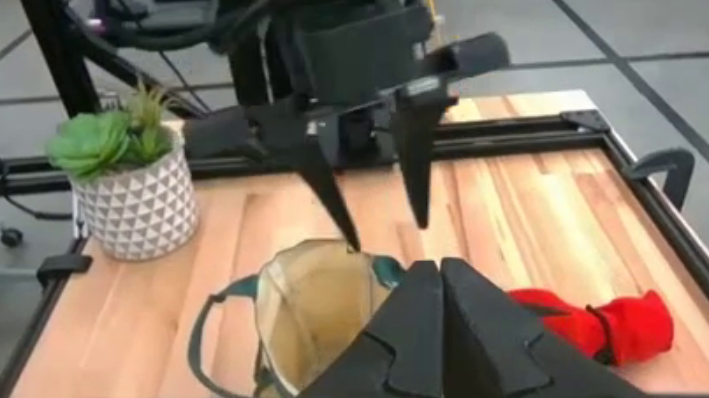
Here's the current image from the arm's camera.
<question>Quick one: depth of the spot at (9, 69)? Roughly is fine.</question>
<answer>341 cm.</answer>
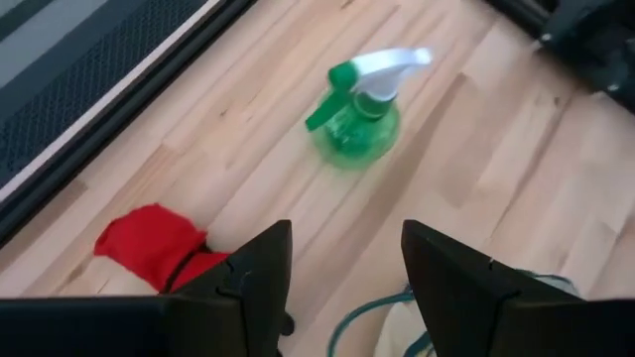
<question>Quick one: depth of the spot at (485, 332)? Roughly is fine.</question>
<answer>6 cm.</answer>
